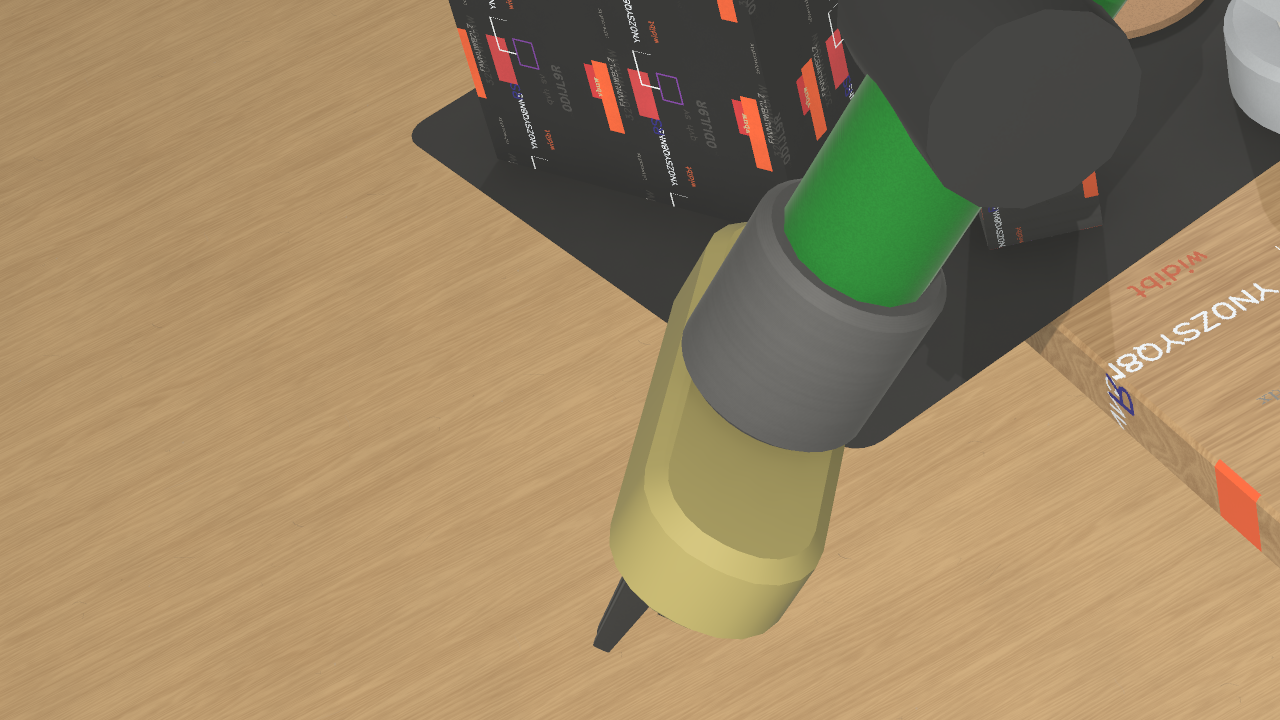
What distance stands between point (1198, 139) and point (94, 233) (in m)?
1.528

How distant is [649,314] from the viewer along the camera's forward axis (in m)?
2.384

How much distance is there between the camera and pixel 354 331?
8.028 feet

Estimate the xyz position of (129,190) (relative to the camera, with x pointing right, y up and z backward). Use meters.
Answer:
(-0.443, 0.147, -2.660)

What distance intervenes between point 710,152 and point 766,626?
0.498m

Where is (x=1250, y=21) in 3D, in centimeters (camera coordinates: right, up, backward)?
(25.0, 13.9, -125.7)

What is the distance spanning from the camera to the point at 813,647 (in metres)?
2.083

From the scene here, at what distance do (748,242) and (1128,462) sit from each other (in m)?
1.408

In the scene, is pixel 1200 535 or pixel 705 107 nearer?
pixel 705 107

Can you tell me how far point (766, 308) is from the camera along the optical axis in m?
0.777

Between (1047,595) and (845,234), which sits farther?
(1047,595)

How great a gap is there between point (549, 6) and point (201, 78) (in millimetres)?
1550

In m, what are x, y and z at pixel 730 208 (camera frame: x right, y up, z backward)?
(0.038, 0.063, -1.282)

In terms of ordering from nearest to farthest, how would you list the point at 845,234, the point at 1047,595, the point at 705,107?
1. the point at 845,234
2. the point at 705,107
3. the point at 1047,595

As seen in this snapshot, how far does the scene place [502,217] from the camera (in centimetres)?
251.7

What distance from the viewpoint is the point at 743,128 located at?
1.242 m

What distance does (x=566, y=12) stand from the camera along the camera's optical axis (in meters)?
1.259

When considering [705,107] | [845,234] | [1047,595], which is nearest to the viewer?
[845,234]

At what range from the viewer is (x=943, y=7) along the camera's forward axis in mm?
717

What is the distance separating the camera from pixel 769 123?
1.230 meters

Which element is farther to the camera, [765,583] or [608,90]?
[608,90]

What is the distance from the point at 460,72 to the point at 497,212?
0.697 feet

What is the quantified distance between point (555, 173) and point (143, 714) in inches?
37.52
